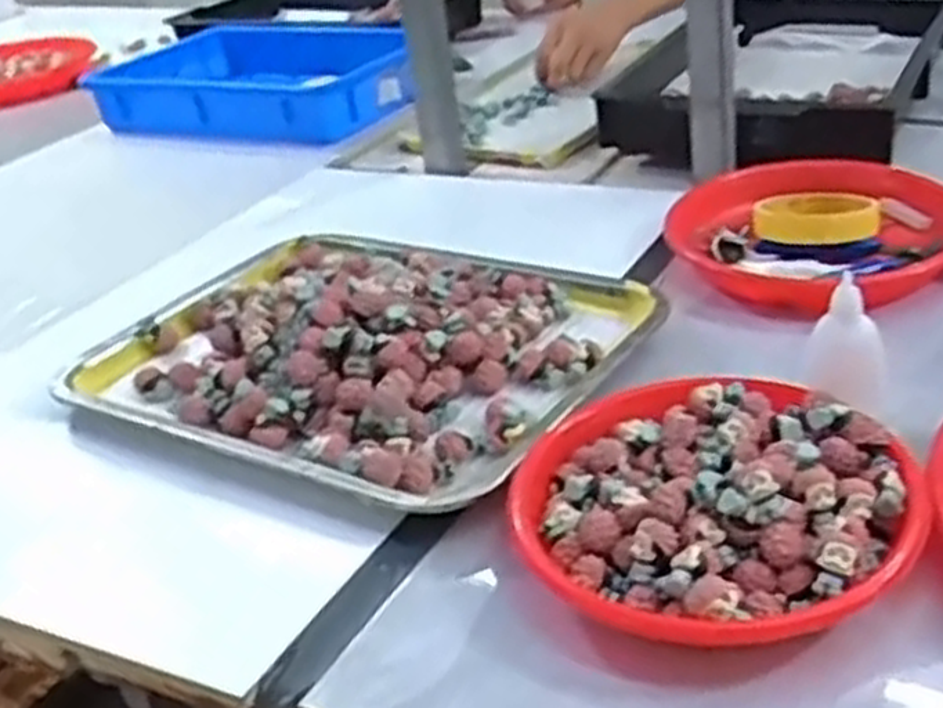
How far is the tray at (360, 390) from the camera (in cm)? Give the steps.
Opposite edges: (53, 394), (668, 306)
True size ≈ 39.9 cm
Apparent size = √((668 - 53)² + (394 - 306)²) = 621 px
Focal length ≈ 1090 px
Distance from the camera = focal length × true size / apparent size = 1090 × 39.9 / 621 = 70.0 cm
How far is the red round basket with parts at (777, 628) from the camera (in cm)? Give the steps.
Opposite edges: (505, 511), (932, 511)
True size ≈ 20.8 cm
Apparent size = 932 - 505 = 427 px
Distance from the camera = focal length × true size / apparent size = 1090 × 20.8 / 427 = 53.1 cm
